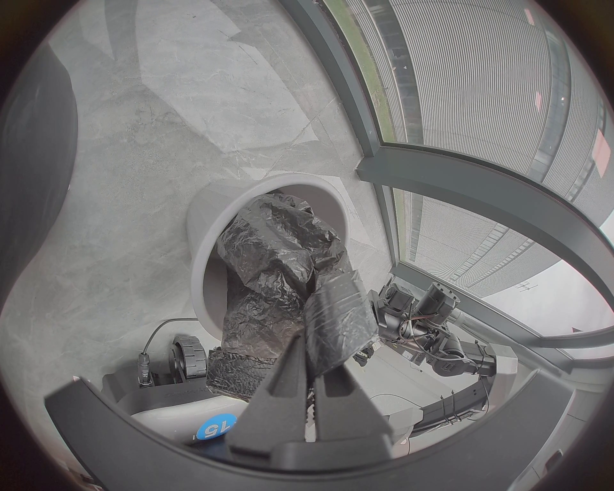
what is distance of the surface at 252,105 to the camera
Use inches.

About 10.6 inches.

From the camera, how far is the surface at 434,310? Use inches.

About 8.4 inches.

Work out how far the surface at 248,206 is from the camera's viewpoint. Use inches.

About 4.4 inches.

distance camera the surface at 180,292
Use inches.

About 12.6 inches.

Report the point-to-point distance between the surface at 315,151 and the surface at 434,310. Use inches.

About 18.3 inches.

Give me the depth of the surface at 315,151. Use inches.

About 17.0 inches.

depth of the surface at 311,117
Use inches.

About 14.7 inches.

